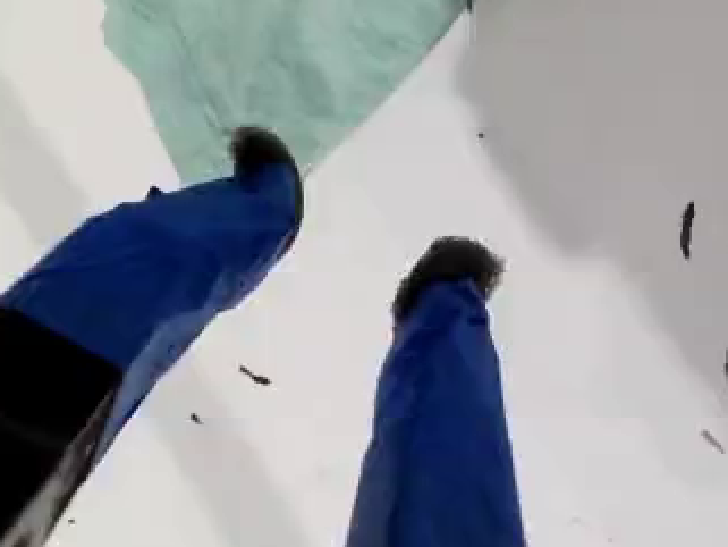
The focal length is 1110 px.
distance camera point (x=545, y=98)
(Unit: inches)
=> 9 inches
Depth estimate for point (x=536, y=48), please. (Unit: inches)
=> 9 inches
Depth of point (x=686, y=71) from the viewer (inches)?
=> 8 inches
